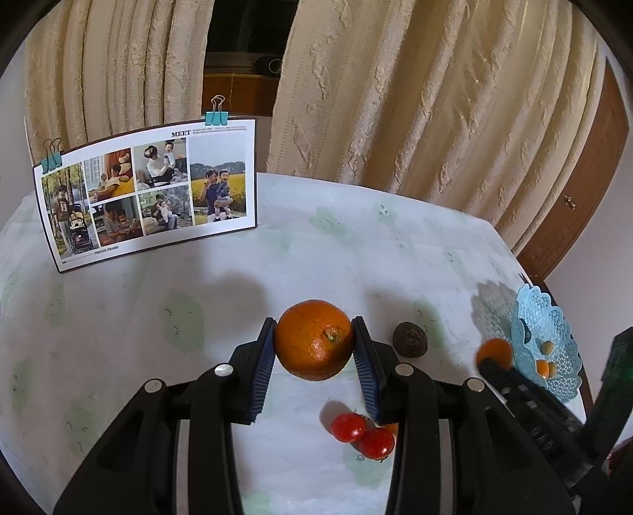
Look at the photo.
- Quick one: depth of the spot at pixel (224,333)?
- 21.0 cm
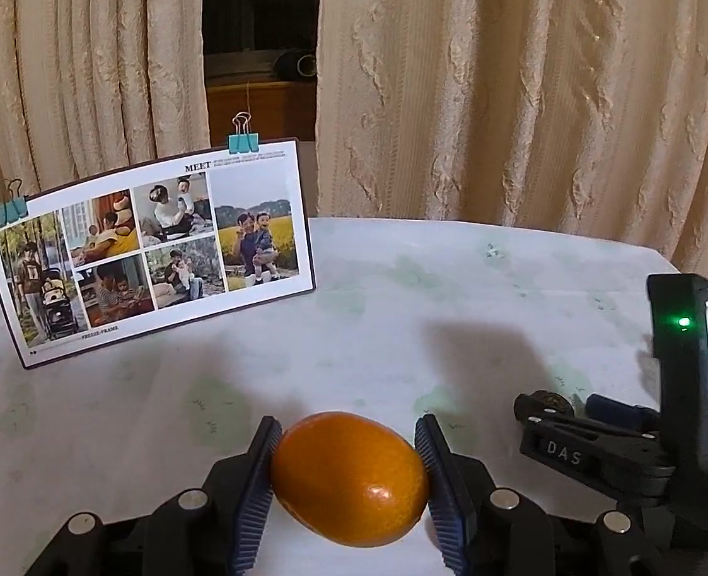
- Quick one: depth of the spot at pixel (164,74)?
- 46.3 cm
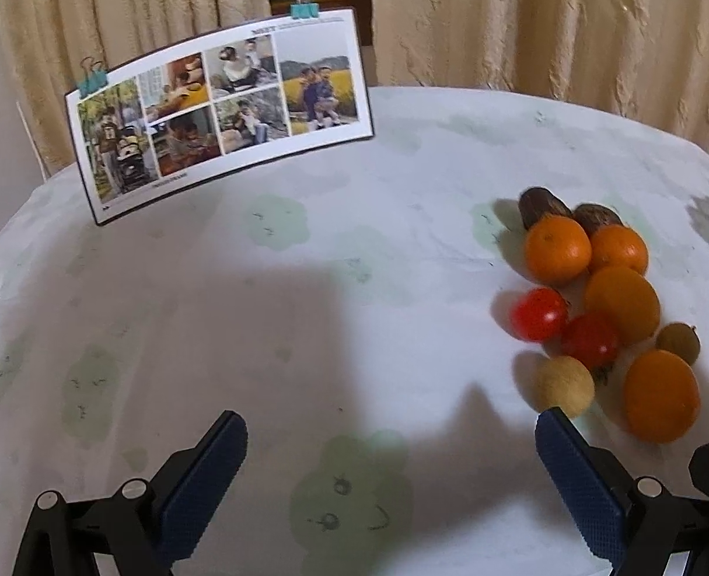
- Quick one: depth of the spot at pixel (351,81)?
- 31.3 cm
